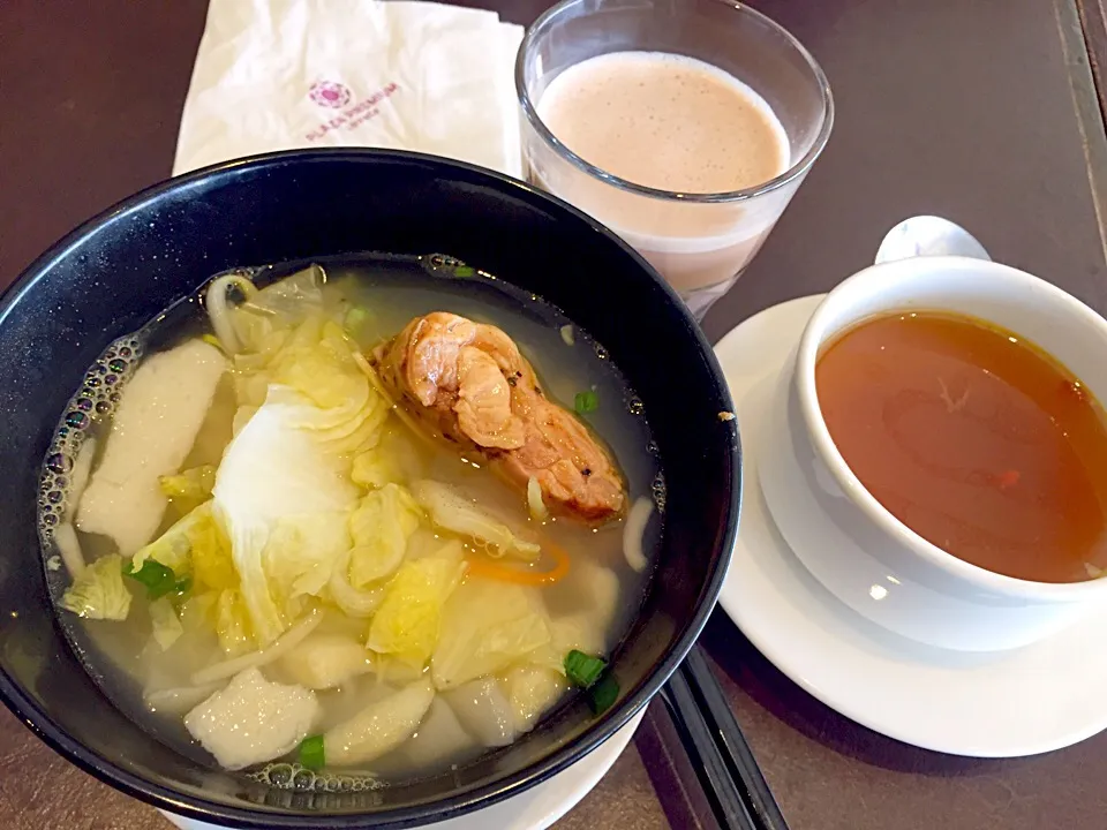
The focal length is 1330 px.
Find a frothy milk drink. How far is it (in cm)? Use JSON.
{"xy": [668, 156], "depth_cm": 36.6}
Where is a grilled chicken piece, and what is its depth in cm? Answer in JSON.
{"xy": [498, 410], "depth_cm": 32.8}
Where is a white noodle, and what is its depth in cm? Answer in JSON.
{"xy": [261, 655], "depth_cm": 30.1}
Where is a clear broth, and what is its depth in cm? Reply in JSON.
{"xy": [390, 315], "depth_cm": 35.9}
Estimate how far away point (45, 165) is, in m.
0.406
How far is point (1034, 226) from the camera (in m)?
0.434
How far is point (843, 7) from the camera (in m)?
0.491
